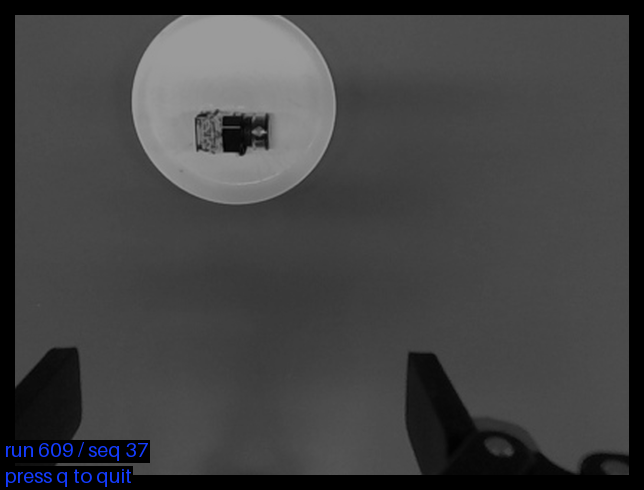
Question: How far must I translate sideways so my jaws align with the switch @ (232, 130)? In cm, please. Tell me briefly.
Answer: Should be 3.4cm to the left.

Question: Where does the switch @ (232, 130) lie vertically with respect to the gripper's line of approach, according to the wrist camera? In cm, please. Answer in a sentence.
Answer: Go 4.8cm up.

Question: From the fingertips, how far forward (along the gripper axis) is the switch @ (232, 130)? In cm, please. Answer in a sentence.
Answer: That'd be 34.9cm.

